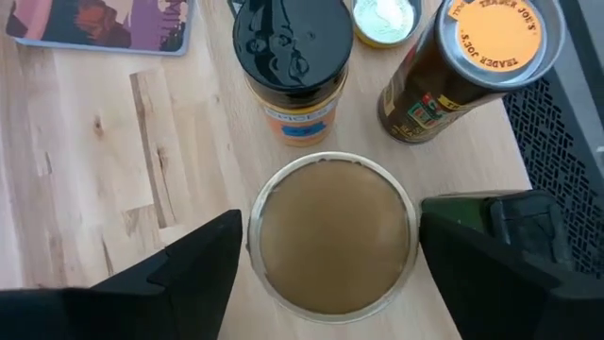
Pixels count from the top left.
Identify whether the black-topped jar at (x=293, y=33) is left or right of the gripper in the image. Looks like left.
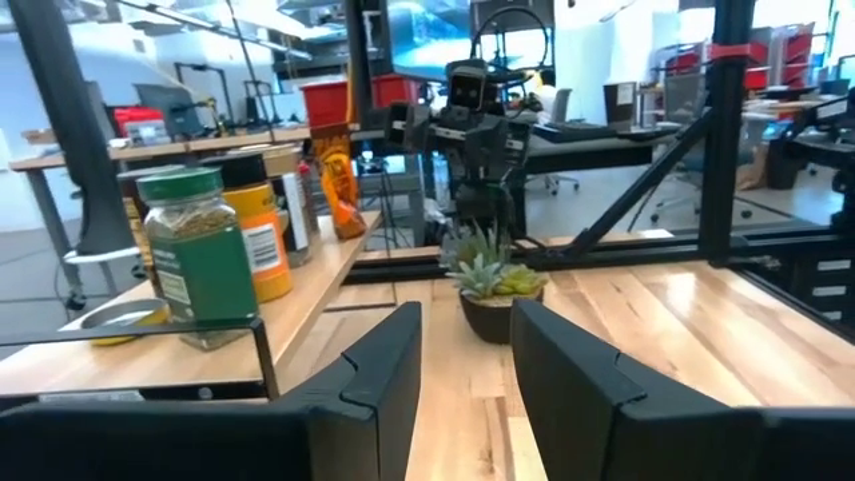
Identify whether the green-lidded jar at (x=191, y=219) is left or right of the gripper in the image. Looks like left.
